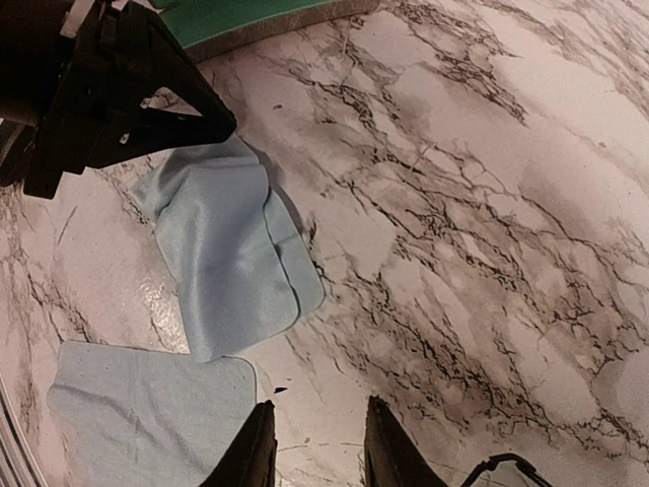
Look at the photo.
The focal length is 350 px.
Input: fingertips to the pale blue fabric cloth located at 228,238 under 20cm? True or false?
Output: True
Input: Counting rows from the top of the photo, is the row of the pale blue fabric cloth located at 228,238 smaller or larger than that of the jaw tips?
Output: Smaller
